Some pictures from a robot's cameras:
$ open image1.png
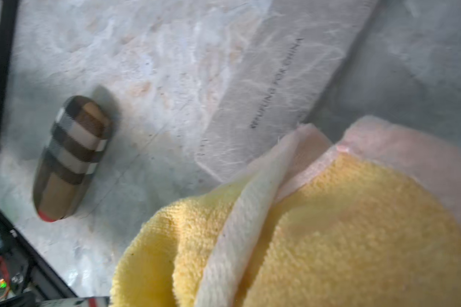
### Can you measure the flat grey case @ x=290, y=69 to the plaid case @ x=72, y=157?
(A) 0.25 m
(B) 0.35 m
(A)

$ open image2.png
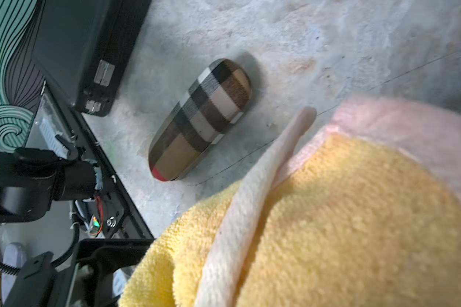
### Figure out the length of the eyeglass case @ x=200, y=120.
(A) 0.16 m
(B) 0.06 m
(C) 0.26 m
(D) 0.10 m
(A)

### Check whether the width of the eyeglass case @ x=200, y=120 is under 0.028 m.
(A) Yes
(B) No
(B)

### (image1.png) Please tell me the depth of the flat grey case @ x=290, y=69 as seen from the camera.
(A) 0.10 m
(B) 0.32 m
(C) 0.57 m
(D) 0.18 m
(D)

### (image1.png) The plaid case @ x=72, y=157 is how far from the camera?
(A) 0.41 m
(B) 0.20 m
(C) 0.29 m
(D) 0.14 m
(C)

